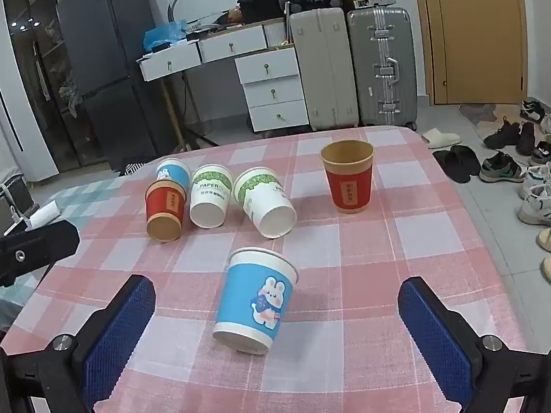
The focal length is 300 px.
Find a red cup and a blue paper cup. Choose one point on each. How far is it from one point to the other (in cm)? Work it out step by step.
Red cup: pixel (165, 196), depth ≈ 43.8 cm
Blue paper cup: pixel (261, 281), depth ≈ 25.9 cm
Offset in the image plane ≈ 17.7 cm
Depth offset = 43.8 - 25.9 = 17.9 cm
Distance = √(offset in the image plane² + depth offset²) = √(17.7² + 17.9²) = 25.2 cm
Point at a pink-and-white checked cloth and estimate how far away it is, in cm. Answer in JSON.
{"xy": [344, 405], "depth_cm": 19.5}
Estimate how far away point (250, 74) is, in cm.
159.1
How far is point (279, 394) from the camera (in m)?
0.22
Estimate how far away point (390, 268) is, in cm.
30.8
